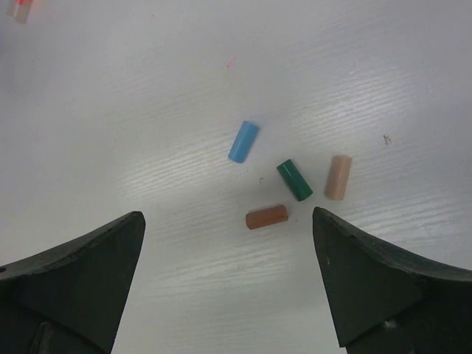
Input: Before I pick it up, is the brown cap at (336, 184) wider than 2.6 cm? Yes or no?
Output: No
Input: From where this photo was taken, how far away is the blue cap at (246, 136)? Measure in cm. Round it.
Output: 21 cm or so.
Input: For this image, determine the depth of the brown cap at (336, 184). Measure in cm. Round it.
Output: It's roughly 20 cm from the lens.
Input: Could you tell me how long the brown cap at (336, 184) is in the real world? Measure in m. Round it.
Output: About 0.03 m.
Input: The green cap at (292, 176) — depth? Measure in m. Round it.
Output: The green cap at (292, 176) sits about 0.21 m away.
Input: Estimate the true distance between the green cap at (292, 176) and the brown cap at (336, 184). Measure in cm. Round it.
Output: approx 3 cm
